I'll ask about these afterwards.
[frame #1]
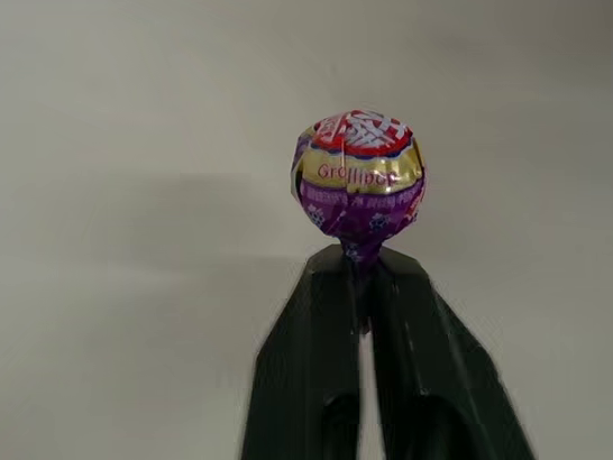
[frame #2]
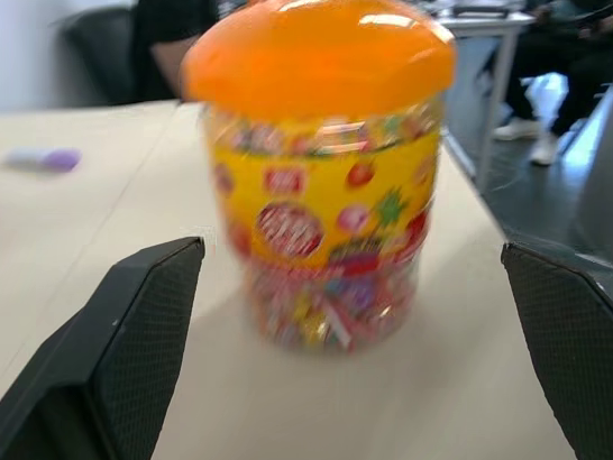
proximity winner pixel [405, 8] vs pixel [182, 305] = pixel [182, 305]
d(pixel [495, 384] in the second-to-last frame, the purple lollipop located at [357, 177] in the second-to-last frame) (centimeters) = 4
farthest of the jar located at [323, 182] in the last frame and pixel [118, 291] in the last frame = jar located at [323, 182] in the last frame
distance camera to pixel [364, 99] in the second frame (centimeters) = 17
